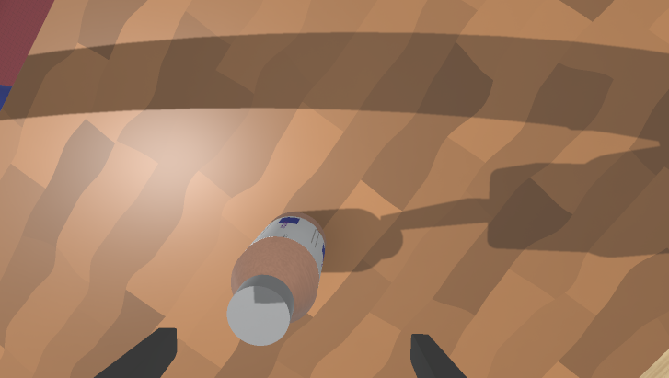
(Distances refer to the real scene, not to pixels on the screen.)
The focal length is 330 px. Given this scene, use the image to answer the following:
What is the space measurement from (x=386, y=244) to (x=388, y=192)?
0.041 meters

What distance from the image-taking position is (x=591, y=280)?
262 millimetres

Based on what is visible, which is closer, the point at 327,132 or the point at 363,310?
the point at 327,132

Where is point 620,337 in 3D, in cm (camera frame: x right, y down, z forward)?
(21.9, 11.4, 26.7)

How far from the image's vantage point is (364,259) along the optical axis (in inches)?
10.45

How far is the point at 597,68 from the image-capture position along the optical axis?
0.784ft

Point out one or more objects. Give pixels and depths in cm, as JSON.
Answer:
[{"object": "bottle", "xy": [276, 279], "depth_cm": 16.4}]

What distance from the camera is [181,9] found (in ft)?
0.794

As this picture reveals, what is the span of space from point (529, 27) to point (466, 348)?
0.244 m

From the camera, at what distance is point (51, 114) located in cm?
25.7

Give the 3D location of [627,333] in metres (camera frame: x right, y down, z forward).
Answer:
(0.223, 0.111, 0.267)

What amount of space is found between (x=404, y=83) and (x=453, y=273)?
150mm

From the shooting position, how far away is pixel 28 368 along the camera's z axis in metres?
0.293

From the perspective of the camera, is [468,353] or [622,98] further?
[468,353]

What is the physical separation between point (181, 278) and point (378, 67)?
0.753 ft

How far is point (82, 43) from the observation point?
24.8cm

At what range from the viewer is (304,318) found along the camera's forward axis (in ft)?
0.902
